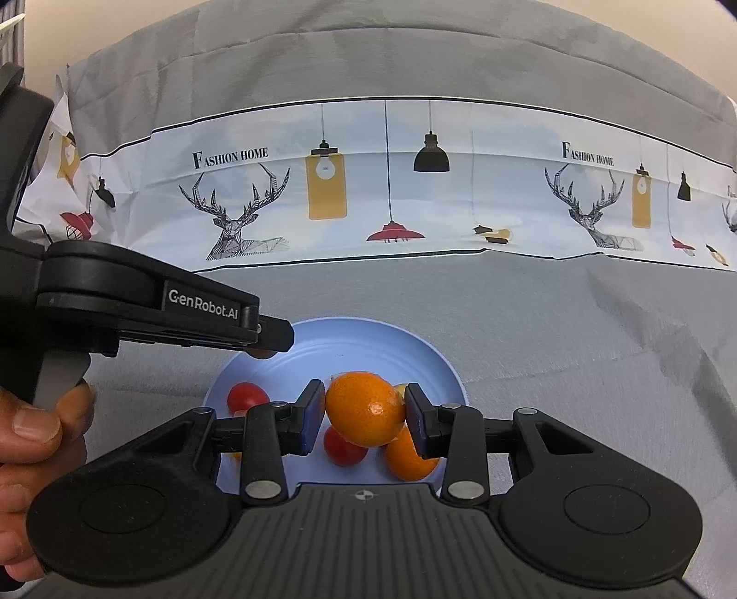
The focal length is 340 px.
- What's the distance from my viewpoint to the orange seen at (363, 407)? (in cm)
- Close to 12.7 centimeters.
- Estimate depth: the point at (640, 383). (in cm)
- Its depth is about 26.0 centimeters.
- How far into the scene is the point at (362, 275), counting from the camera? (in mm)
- The depth is 412 millimeters.
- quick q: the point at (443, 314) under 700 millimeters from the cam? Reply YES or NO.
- YES.
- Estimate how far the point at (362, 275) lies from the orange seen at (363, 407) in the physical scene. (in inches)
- Close to 11.6 inches.
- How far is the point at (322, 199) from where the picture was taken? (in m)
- Approximately 0.531 meters.
